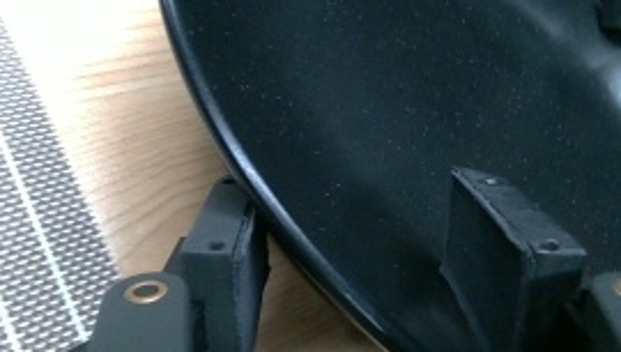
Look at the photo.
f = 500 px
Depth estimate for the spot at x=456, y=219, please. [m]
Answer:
Around 0.095 m.
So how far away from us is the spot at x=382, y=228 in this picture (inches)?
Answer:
Roughly 4.5 in from the viewpoint.
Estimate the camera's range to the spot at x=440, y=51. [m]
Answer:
0.184 m from the camera.
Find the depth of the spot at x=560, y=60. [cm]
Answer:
About 20.9 cm.
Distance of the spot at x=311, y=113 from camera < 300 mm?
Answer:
Yes.
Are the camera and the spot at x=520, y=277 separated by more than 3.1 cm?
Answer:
Yes.
